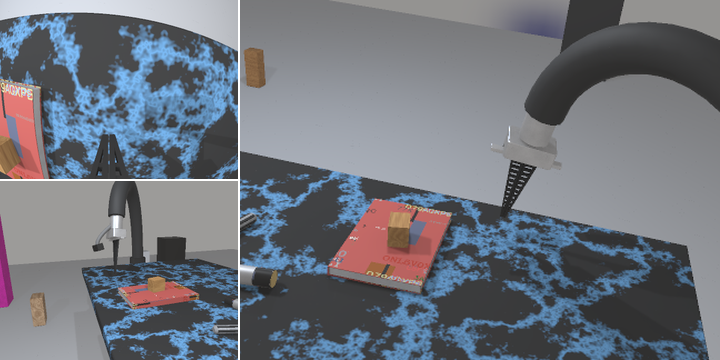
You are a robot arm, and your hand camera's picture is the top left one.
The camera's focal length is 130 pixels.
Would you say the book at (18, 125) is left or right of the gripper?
left
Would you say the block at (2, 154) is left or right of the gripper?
left
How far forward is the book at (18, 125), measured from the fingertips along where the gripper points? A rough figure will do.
approx. 4 cm
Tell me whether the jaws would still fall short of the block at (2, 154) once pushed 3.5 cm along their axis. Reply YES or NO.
NO
